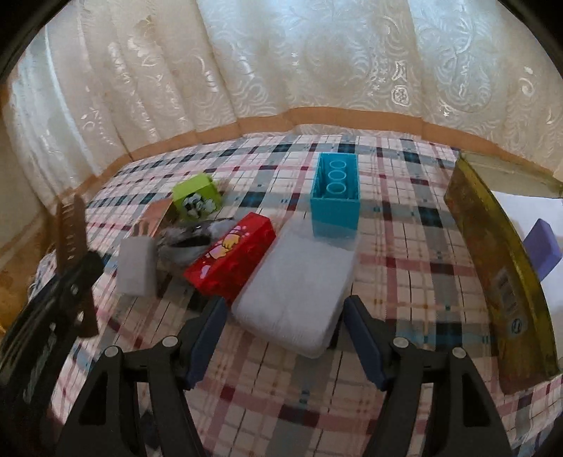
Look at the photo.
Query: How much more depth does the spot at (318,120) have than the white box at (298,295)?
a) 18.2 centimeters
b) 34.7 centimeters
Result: a) 18.2 centimeters
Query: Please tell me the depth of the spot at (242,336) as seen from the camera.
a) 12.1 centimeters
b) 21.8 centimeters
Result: a) 12.1 centimeters
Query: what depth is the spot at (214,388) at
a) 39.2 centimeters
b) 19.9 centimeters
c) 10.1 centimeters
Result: c) 10.1 centimeters
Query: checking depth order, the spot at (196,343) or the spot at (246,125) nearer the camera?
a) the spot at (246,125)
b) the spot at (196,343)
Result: b) the spot at (196,343)
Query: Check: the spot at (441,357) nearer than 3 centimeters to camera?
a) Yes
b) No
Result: b) No
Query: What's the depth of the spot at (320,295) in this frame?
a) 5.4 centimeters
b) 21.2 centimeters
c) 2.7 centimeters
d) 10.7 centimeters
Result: d) 10.7 centimeters
